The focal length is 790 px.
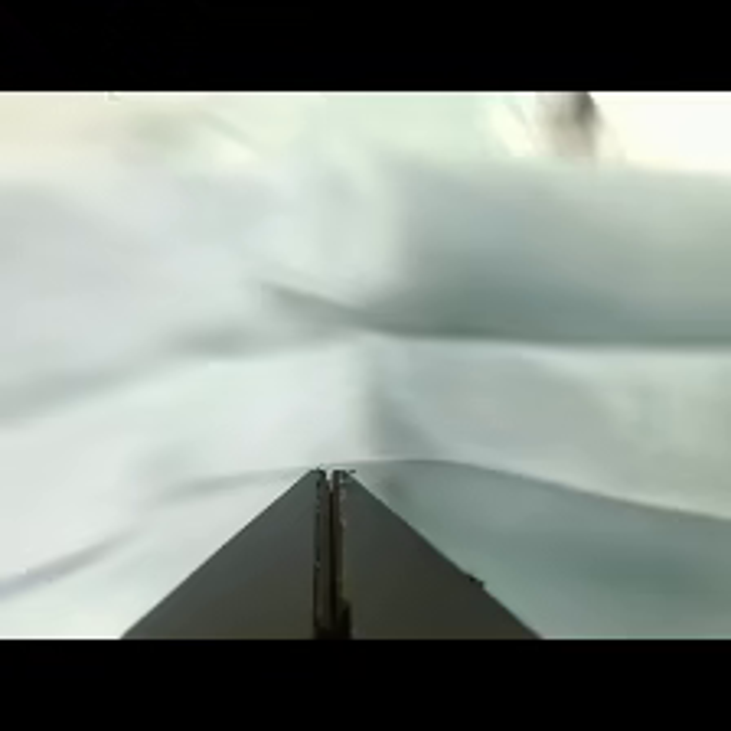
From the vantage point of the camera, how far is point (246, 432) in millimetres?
270

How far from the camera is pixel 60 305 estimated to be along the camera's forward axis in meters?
0.213

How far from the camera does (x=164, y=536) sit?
0.256 m

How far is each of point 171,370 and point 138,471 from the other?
0.033 m

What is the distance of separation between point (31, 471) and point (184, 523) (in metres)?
0.060

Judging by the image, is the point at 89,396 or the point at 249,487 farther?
the point at 249,487

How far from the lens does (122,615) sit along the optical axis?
0.819 ft

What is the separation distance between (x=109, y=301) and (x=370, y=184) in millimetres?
115

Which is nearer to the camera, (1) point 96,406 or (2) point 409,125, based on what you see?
(1) point 96,406

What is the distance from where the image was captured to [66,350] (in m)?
0.217

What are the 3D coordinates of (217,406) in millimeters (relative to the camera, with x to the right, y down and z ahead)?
(-41, 9, 261)

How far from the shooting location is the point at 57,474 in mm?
223

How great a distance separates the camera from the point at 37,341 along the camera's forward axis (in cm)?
20.9

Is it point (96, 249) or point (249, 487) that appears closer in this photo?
point (96, 249)

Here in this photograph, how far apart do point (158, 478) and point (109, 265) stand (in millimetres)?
70

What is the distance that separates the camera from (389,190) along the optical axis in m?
0.299

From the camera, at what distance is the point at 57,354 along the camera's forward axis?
0.703ft

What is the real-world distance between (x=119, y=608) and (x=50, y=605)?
0.97 inches

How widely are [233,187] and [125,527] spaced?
0.111 metres

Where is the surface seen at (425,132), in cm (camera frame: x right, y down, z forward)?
(3.3, -9.7, 30.7)

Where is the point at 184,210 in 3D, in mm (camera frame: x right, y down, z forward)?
(-47, -50, 235)
